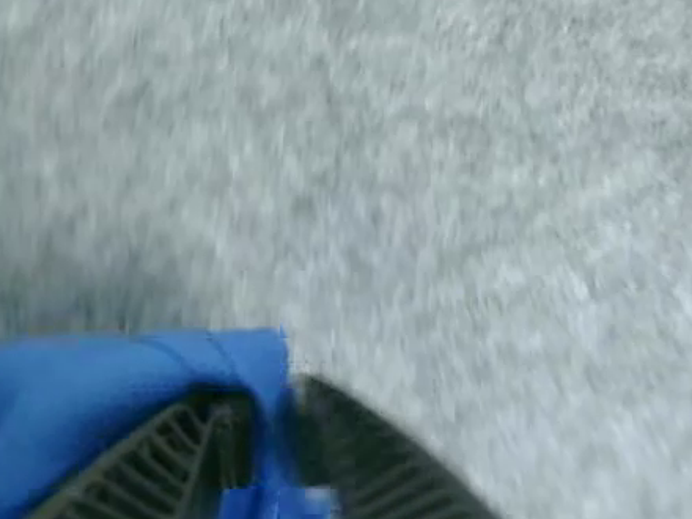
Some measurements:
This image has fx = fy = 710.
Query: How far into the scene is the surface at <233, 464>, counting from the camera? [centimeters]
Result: About 11.7 cm
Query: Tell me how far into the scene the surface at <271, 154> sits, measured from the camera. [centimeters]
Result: About 17.7 cm
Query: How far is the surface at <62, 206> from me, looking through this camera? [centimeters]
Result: About 17.8 cm
